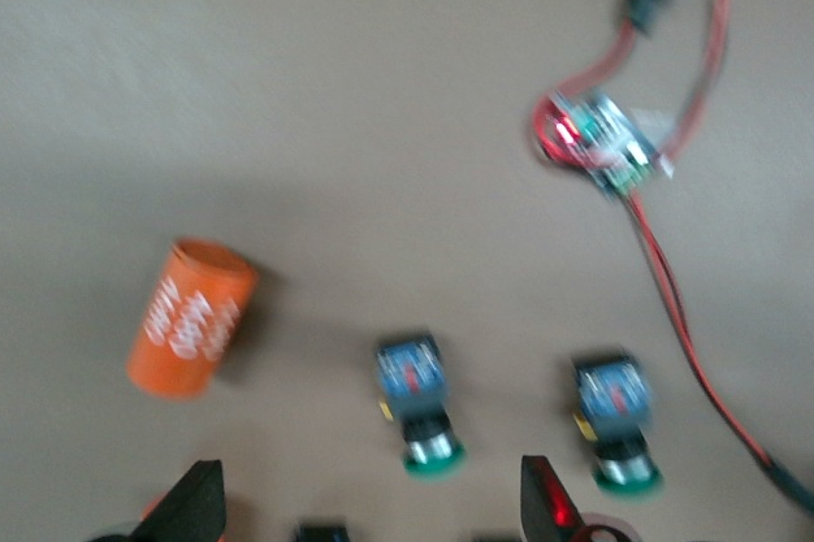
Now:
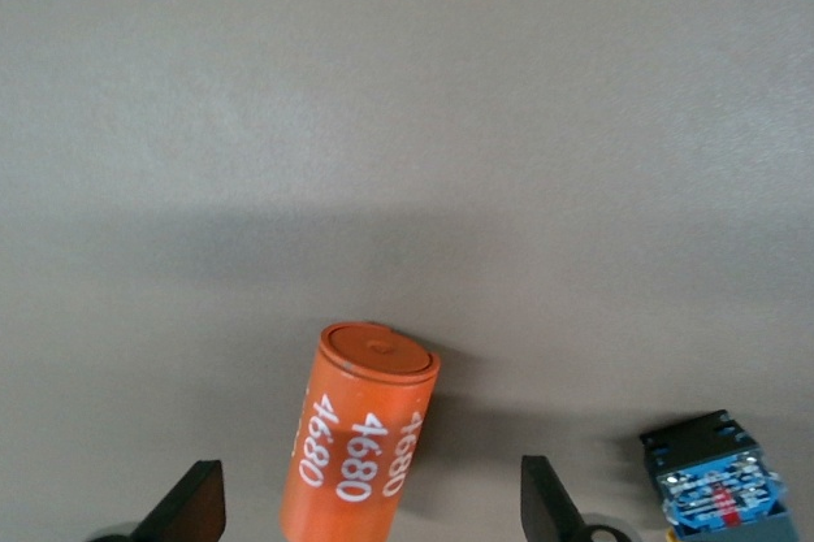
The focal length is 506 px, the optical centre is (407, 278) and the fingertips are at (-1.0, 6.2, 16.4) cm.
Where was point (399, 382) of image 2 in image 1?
[224, 275]
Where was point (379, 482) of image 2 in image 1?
[201, 344]
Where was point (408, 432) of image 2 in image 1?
[227, 313]
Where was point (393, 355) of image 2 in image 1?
[223, 259]
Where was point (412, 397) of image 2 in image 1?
[232, 287]
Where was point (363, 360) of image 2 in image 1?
[201, 258]
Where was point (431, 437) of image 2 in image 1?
[246, 330]
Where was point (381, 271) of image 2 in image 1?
[228, 208]
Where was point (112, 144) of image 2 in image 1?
[26, 74]
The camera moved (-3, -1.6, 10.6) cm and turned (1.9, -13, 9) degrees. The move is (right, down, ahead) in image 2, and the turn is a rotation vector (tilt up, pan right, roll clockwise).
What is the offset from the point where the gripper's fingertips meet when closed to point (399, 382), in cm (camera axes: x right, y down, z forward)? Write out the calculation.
Match in image 1: (224, 275)
Lens distortion: small
Corrected for the turn = (224, 275) rotated by (-1.9, 13, -9) degrees = (348, 310)
Disparity in y = 310 − 382 = -72 px
Pixels from centre = 310 − 278 = 32 px
Depth = (focal length × move down − pixels from centre × move ahead) ÷ disparity = (506 × (-1.6) − 32 × 10.6) ÷ (-72) = (-809.6 − 339.2) ÷ (-72) = -1148.8 ÷ (-72) = 16.0 cm
Right of the camera = (x − centre x) × depth ÷ focal length = (399 − 407) × 16.0 ÷ 506 = -0.3 cm
Down from the camera = (y − centre y) × depth ÷ focal length = (382 − 278) × 16.0 ÷ 506 = 3.3 cm
From the fingertips = (right, down, depth) − fingertips = (-0.3, 3.3, 16.0) − (-1.0, 6.2, 16.4) = (0.7, -2.9, -0.4) cm
Would the fingertips close on that exact spot? no
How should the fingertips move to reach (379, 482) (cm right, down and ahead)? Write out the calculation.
Match in image 1: (201, 344)
Lens distortion: small
Corrected for the turn = (201, 344) rotated by (-1.9, 13, -9) degrees = (337, 378)
Disparity in y = 378 − 482 = -104 px
Pixels from centre = 378 − 278 = 100 px
Depth = (focal length × move down − pixels from centre × move ahead) ÷ disparity = (506 × (-1.6) − 100 × 10.6) ÷ (-104) = (-809.6 − 1060) ÷ (-104) = -1869.6 ÷ (-104) = 18.0 cm
Right of the camera = (x − centre x) × depth ÷ focal length = (379 − 407) × 18.0 ÷ 506 = -1.0 cm
Down from the camera = (y − centre y) × depth ÷ focal length = (482 − 278) × 18.0 ÷ 506 = 7.3 cm
From the fingertips = (right, down, depth) − fingertips = (-1.0, 7.3, 18.0) − (-1.0, 6.2, 16.4) = (0.0, 1.1, 1.6) cm
Would the fingertips close on that exact spot? maybe
